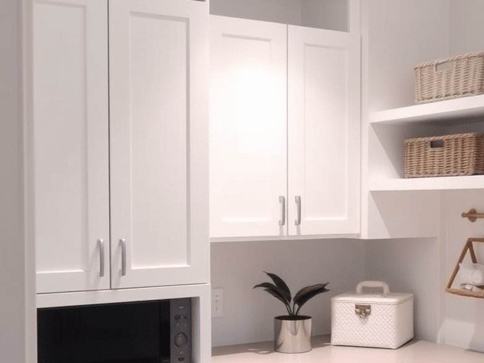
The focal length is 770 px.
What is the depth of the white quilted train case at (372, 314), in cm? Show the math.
Edge pixels: (331, 314), (413, 314)
Actual size ≈ 31.4 cm
Size in the image = 413 - 331 = 82 px
Depth = focal length × actual size / size in the image = 770 × 31.4 / 82 = 294.9 cm
